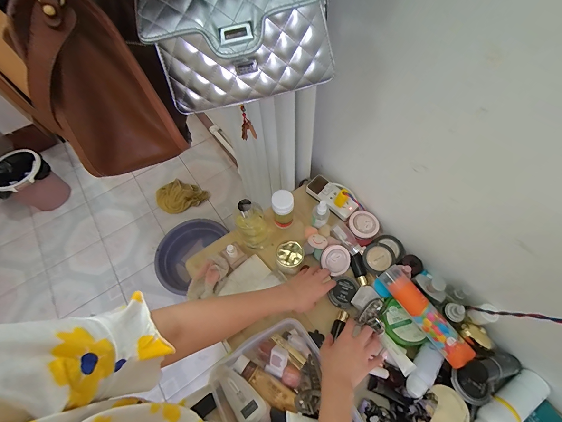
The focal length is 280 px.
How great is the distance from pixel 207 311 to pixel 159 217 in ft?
4.677

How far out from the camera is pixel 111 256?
1.497 metres

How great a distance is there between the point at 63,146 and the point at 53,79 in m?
2.089

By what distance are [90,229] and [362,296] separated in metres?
1.629

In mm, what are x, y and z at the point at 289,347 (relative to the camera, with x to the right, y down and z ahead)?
(16, 265, 539)

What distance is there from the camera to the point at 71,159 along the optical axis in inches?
79.55

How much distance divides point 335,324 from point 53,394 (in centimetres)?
49.8

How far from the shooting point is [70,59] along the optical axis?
0.274 m

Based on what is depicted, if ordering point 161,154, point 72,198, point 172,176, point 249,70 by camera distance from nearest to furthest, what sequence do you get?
point 249,70 → point 161,154 → point 72,198 → point 172,176

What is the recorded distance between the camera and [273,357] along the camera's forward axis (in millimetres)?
530

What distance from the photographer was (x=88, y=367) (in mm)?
237

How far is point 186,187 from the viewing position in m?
1.697

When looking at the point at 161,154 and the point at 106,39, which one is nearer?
the point at 106,39

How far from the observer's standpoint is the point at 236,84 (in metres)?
0.349

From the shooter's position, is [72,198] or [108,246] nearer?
[108,246]

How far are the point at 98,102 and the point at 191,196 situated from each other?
140.9 cm

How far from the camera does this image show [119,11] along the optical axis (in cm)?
38.2

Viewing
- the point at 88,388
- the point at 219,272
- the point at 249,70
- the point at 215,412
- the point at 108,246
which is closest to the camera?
the point at 88,388

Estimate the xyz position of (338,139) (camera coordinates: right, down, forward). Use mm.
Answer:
(145, -177, 686)

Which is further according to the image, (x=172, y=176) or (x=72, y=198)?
(x=172, y=176)

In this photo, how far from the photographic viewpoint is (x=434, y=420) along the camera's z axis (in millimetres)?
485

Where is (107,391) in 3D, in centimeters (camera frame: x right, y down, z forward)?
(-16.1, 16.8, 26.0)

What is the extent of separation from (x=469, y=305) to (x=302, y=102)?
532 mm
